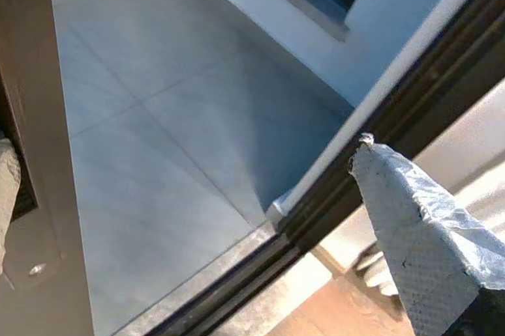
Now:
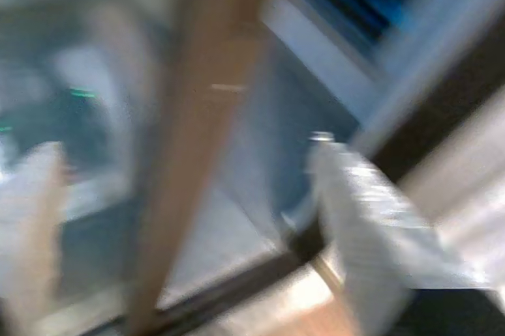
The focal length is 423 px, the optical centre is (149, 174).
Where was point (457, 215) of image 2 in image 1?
[470, 189]
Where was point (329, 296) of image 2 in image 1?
[332, 282]
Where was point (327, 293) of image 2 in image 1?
[329, 278]
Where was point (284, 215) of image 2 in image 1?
[276, 204]
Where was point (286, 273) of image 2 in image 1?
[286, 265]
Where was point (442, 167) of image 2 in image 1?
[452, 140]
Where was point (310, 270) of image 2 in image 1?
[308, 257]
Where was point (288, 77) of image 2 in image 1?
[254, 50]
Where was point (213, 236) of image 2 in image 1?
[200, 234]
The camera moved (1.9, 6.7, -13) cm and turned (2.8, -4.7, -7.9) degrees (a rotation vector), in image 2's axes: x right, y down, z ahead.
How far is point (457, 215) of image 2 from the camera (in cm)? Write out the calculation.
Match in image 1: (470, 189)
Lens distortion: too large to triangulate
Estimated depth ≈ 85.5 cm
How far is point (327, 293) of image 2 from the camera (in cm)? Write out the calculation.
Match in image 1: (329, 278)
Lens distortion: small
Without the rotation = (329, 278) rotated by (-2.8, 4.7, 7.9) degrees = (356, 332)
Parallax in y = 332 − 293 = 39 px
Pixels from centre = 332 − 174 = 158 px
Depth = (focal length × move down − pixels from centre × move ahead) ÷ parallax = (423 × 6.7 − 158 × (-13)) ÷ 39 = (2834.1 − (-2054)) ÷ 39 = 4888.1 ÷ 39 = 125.3 cm
